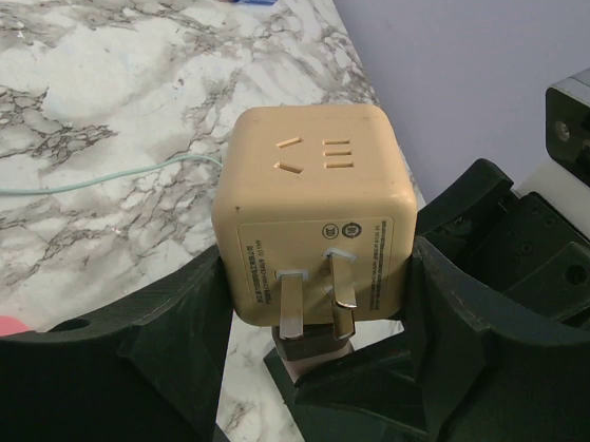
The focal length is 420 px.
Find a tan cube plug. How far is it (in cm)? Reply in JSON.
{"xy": [315, 209], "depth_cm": 10.8}
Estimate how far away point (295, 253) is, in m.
0.116
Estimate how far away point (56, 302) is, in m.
0.277
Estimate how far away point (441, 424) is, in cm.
9.8
